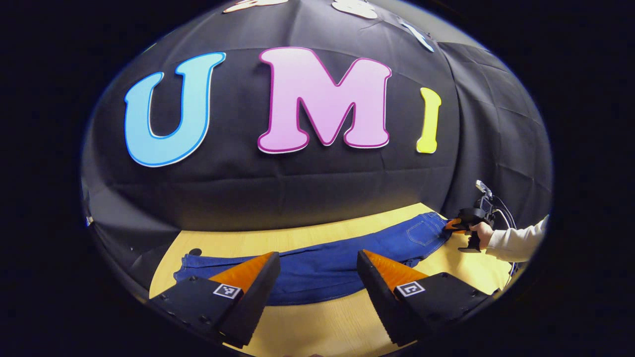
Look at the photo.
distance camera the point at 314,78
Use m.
0.294 m.
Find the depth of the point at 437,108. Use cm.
44.8 cm.
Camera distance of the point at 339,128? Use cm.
36.5 cm.
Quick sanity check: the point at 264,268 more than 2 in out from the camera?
Yes.
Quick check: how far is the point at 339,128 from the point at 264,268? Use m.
0.358 m.
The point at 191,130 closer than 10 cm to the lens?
No.
